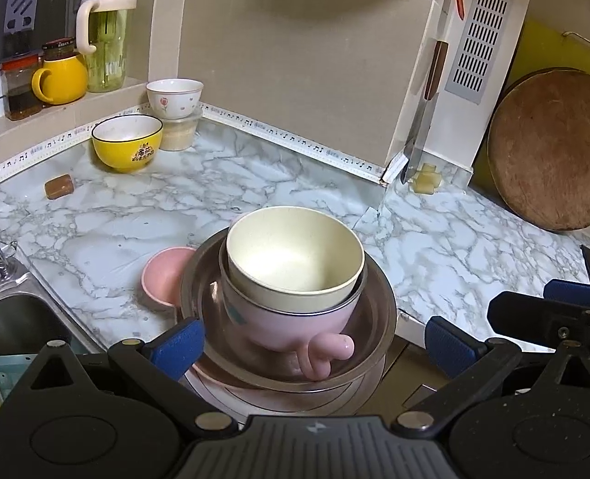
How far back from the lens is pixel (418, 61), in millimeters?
~429 mm

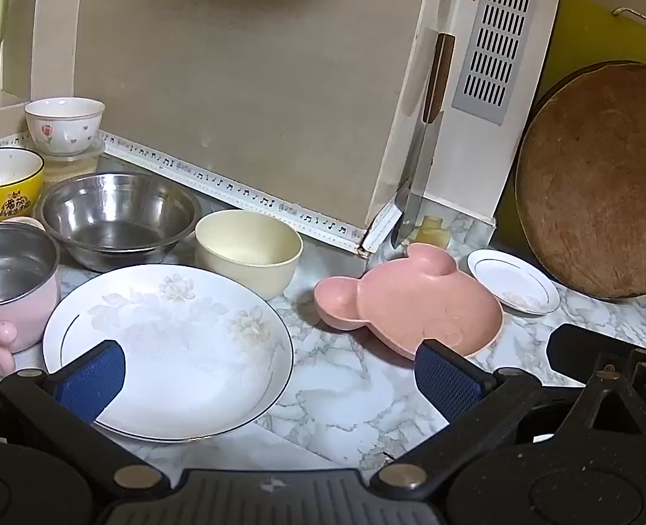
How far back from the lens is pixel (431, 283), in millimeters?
~551 mm

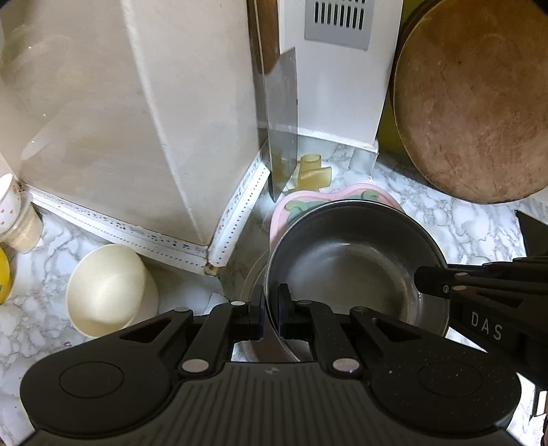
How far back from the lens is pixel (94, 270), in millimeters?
~253 mm

